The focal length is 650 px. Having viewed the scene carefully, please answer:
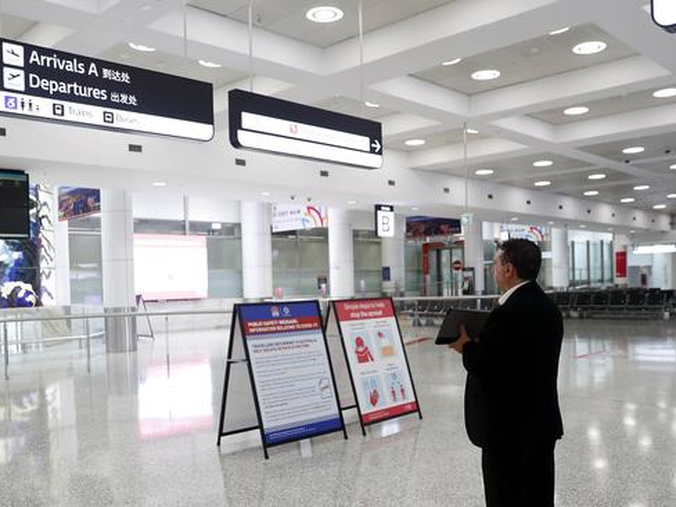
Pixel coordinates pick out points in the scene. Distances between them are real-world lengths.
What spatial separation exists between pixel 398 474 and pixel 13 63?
426 cm

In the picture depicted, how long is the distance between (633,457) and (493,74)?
20.3ft

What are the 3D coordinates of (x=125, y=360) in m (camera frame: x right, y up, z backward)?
(-4.04, -2.04, -12.13)

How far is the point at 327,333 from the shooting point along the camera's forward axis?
6.69 metres

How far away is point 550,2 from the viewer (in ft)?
20.1

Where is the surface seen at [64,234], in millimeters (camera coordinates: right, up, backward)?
(-8744, 597, -20343)

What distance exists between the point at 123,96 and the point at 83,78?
14.2 inches

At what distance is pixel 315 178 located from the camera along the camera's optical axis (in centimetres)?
1309

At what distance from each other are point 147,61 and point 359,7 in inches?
124

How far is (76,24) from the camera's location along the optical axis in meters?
6.27

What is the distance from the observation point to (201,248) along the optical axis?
22.3 metres

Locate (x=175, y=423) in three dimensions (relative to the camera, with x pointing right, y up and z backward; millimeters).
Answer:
(-1648, -1717, -6492)

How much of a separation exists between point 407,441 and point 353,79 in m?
4.82

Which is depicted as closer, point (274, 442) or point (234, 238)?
point (274, 442)

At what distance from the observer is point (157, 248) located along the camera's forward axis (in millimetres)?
21225

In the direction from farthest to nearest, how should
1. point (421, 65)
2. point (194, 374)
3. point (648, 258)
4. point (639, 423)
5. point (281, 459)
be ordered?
point (648, 258), point (194, 374), point (421, 65), point (639, 423), point (281, 459)

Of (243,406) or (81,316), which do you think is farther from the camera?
(81,316)

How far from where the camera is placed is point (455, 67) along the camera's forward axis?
9260 mm

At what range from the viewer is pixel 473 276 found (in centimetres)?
2118

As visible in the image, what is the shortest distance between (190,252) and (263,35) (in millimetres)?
15296

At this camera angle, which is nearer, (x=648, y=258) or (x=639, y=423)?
(x=639, y=423)

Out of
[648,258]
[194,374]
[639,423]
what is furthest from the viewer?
[648,258]

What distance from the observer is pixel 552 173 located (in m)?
17.3
